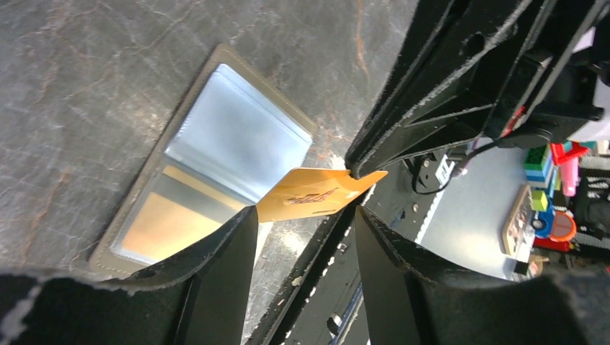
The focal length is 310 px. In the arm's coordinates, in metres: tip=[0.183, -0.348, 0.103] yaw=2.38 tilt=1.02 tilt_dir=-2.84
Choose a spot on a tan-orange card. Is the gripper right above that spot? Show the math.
Tan-orange card: at (314, 192)
Spot straight below the gripper: (281, 207)
Error right in the picture ~ 0.015 m
Error up in the picture ~ 0.007 m
Picture right, in the arm's axes = (cos(yaw), sin(yaw)) = (cos(2.38), sin(2.38)) = (-0.724, 0.690)
Picture up, in the arm's axes = (-sin(yaw), cos(yaw)) = (-0.690, -0.724)
Move = error right * picture right + error up * picture up = 0.015 * (-0.724, 0.690) + 0.007 * (-0.690, -0.724) = (-0.016, 0.005) m
New position = tip + move = (0.183, -0.348) + (-0.016, 0.005) = (0.167, -0.343) m
Length of the move = sqrt((-0.016)**2 + 0.005**2) = 0.017 m
Lined up (within 0.02 m)? 0.017 < 0.02, so yes
